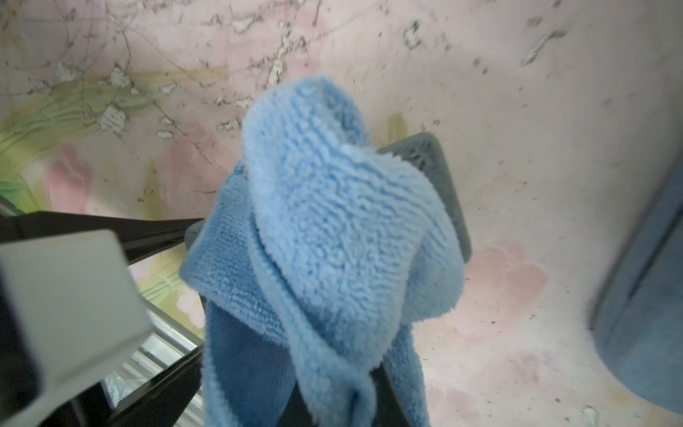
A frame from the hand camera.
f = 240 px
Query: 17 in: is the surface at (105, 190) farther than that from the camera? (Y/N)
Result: N
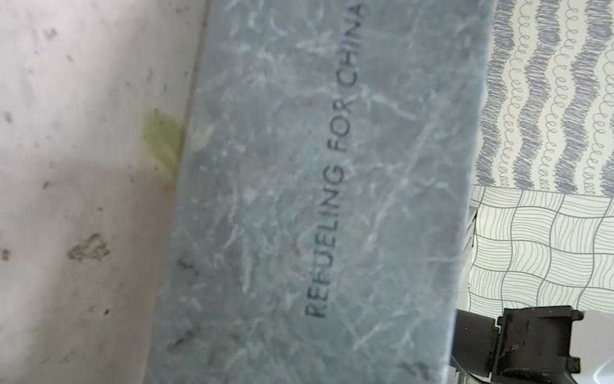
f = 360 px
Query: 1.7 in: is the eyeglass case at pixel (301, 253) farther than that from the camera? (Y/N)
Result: Y
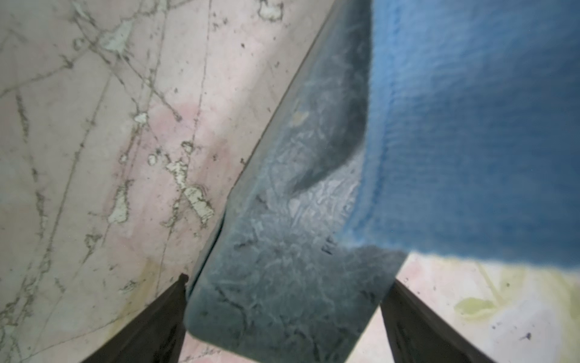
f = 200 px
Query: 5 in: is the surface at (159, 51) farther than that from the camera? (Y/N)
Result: N
